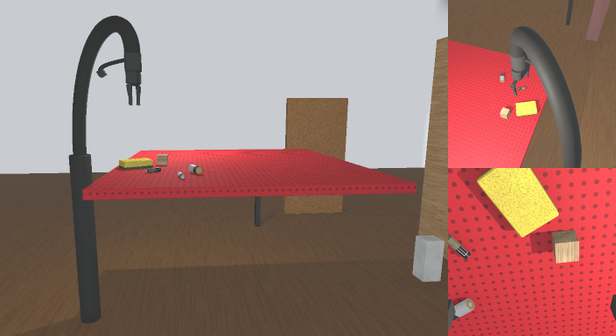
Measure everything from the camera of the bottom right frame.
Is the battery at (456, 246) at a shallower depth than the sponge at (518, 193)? No.
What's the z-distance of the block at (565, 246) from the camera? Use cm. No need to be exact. 34
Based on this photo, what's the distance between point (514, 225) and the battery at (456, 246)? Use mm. 109
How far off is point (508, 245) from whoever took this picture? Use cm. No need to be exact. 38
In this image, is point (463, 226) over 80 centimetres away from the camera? No.
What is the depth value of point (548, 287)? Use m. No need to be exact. 0.44
